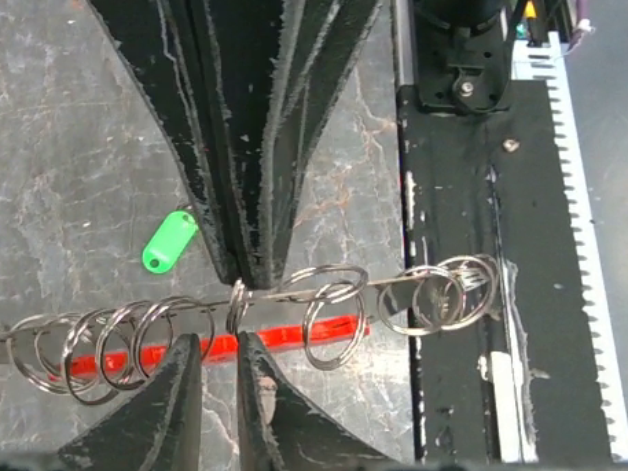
The spot at pixel (487, 357) has a depth from the camera of 400 mm.
From the lens, the spot at pixel (263, 159) is about 104 mm away.
In the real scene, the spot at pixel (566, 400) and the spot at pixel (580, 309) are separated by 63 mm, point to point.
